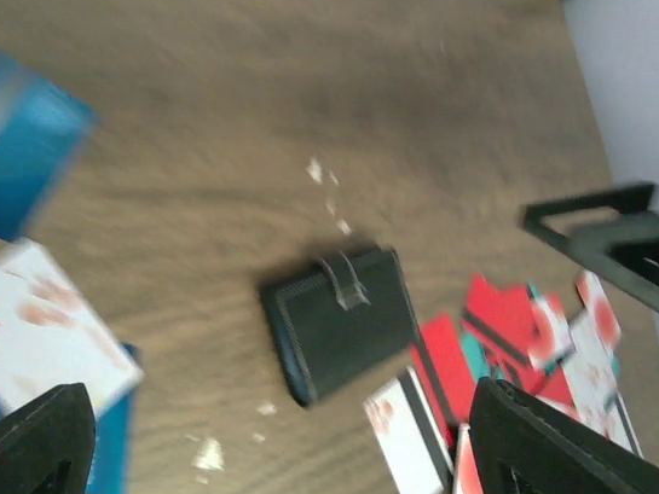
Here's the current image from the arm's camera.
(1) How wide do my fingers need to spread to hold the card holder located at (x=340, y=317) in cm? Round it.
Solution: 7 centimetres
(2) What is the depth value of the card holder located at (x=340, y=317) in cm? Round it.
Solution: 29 centimetres
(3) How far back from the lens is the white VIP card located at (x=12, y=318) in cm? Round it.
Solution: 22 centimetres
